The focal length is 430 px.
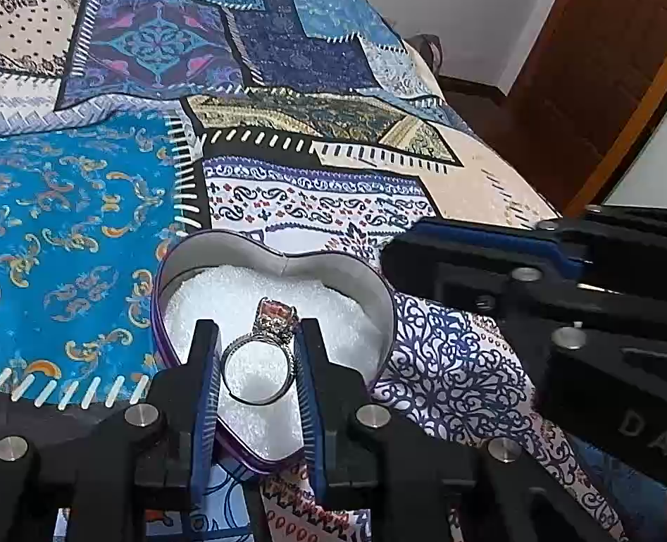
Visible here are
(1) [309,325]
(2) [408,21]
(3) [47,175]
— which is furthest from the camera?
(2) [408,21]

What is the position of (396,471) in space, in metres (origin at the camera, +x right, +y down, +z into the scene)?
(0.012, 0.035, 0.071)

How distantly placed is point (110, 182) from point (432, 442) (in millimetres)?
234

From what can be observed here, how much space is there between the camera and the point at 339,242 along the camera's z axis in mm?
252

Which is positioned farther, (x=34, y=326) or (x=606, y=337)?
(x=34, y=326)

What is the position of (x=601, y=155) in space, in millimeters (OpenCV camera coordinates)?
(1172, -445, 1556)

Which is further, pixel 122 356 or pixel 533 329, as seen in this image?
pixel 122 356

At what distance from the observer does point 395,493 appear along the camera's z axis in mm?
66

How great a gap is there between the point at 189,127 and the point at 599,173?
4.045ft

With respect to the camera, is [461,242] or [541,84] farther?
[541,84]

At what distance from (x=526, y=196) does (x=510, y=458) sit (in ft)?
1.21

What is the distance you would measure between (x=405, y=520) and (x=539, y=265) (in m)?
0.07

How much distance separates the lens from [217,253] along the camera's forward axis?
0.601 ft

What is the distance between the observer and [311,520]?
0.16 meters

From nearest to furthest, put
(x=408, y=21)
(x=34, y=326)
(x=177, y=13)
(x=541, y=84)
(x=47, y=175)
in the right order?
(x=34, y=326) → (x=47, y=175) → (x=177, y=13) → (x=408, y=21) → (x=541, y=84)

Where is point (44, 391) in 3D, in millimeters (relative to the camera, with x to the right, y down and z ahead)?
(-113, 52, 141)

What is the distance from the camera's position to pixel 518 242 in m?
0.12

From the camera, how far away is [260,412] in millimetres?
147

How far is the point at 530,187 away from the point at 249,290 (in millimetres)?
347

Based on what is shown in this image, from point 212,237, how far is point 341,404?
4.44 inches

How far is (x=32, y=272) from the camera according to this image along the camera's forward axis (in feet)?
0.55

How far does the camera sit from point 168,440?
0.07 m

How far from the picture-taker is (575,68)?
1.62m
